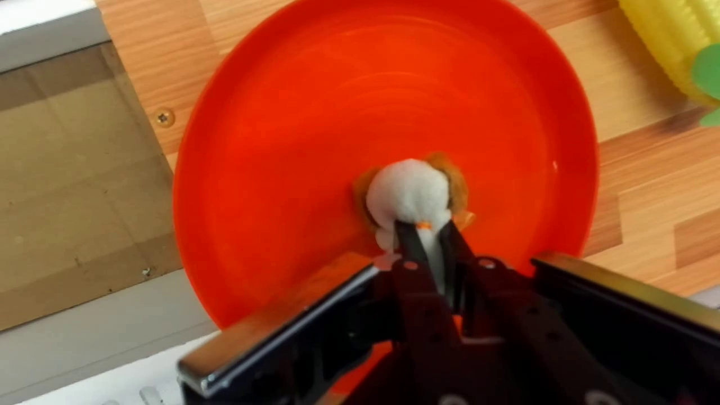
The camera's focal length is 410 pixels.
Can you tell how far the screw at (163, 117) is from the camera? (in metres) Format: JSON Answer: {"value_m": 0.179}
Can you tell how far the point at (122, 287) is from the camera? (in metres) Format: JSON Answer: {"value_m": 0.313}
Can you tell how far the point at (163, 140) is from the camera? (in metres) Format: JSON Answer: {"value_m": 0.183}
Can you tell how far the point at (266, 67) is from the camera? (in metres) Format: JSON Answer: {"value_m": 0.172}
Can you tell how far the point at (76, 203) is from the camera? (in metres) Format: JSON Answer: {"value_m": 0.280}
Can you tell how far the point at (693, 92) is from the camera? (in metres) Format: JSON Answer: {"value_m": 0.183}
